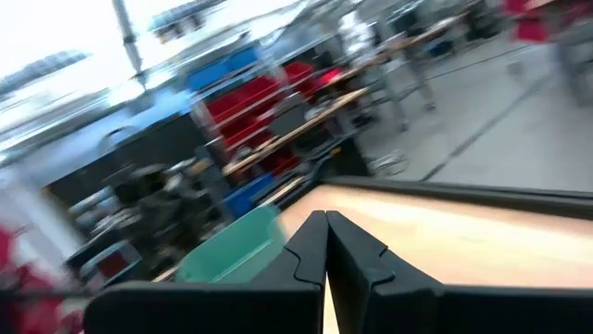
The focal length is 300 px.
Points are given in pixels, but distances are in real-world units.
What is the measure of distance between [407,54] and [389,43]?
0.627 meters

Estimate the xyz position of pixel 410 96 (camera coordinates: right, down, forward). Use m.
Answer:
(1.764, -1.164, 4.749)

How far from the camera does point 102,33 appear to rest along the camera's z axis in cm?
372.0

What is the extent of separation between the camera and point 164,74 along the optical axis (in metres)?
4.102

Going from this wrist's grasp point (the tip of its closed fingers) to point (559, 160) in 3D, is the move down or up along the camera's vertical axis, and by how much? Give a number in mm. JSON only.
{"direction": "up", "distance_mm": 71}

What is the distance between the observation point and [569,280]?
254 mm

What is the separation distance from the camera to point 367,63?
12.519 ft

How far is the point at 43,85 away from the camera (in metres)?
3.694

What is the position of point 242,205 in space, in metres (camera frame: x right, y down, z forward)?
(-0.546, 0.347, 2.898)

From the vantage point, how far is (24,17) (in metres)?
3.368

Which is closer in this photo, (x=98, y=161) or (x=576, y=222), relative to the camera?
(x=576, y=222)

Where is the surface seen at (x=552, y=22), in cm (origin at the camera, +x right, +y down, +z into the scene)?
(189.6, -109.6, 222.4)

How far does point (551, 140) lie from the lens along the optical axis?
2065 mm

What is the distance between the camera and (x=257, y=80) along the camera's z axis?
3.772m

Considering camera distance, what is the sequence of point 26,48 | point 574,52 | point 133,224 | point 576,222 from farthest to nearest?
point 26,48 → point 574,52 → point 133,224 → point 576,222

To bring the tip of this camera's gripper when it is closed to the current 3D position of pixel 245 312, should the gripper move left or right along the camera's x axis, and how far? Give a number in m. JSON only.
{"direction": "left", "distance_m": 0.017}

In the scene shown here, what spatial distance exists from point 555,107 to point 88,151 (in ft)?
16.705

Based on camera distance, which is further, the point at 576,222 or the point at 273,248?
the point at 273,248

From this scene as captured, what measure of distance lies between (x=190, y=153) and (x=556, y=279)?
13.015 feet

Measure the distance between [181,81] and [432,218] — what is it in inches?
172.52

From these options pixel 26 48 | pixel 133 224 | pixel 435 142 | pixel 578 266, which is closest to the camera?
pixel 578 266

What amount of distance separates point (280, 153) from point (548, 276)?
10.896 ft

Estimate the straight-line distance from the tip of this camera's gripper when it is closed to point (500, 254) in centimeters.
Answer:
29.6

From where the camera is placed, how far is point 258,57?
3921mm

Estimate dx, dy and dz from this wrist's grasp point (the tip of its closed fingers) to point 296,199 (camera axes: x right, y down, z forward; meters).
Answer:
(-0.016, 0.062, 0.711)

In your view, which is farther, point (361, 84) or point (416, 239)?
point (361, 84)

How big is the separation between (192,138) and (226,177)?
0.912 m
